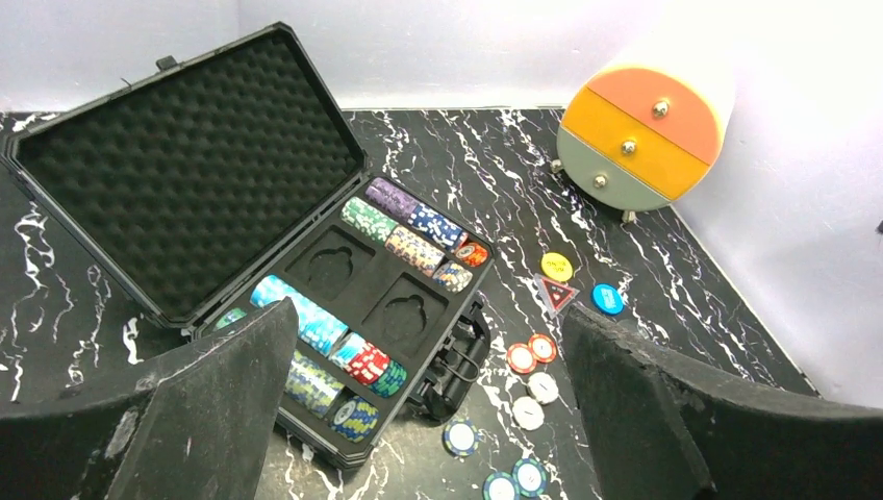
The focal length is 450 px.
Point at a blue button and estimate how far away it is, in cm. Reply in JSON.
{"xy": [605, 296], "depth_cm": 67.9}
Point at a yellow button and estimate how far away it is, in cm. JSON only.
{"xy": [556, 266], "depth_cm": 68.6}
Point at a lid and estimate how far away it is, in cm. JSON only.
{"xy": [185, 171], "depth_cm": 46.5}
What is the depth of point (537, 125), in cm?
90.3
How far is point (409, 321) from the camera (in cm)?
53.3
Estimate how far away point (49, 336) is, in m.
0.44
